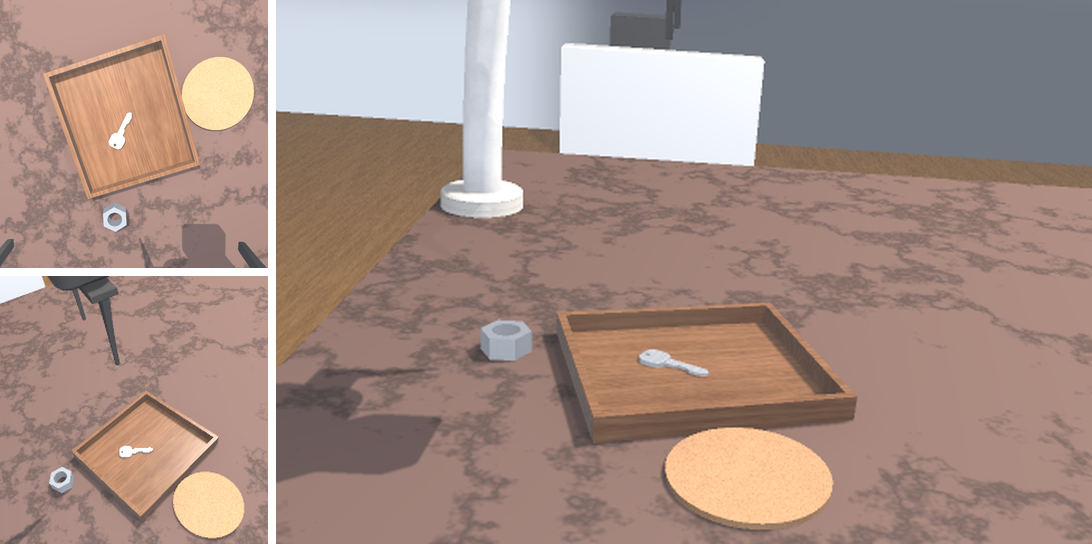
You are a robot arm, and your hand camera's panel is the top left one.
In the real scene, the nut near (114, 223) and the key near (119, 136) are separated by 12.7 cm, point to point.
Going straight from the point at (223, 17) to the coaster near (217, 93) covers 9.8 cm.
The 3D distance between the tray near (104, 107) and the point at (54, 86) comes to 7.2 cm.
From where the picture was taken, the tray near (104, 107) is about 32.0 cm away.
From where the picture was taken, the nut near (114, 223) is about 34.1 cm away.
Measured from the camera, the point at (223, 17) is 31.2 cm away.
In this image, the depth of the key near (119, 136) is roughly 32.4 cm.
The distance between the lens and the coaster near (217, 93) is 32.3 cm.
